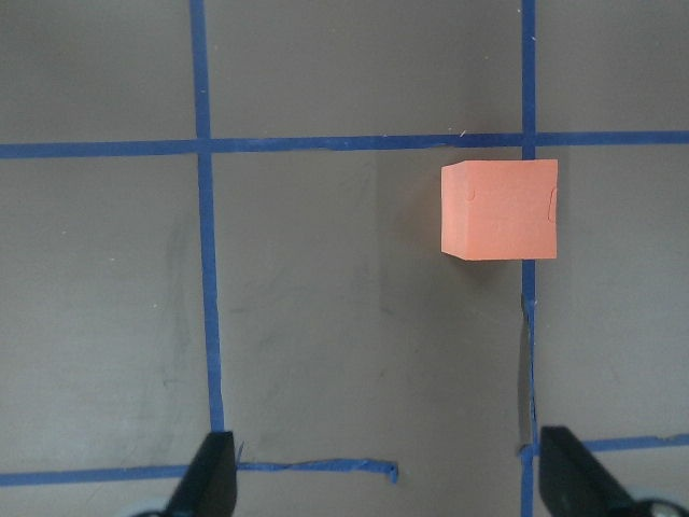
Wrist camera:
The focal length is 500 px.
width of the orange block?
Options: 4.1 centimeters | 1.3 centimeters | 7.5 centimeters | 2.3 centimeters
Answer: 7.5 centimeters
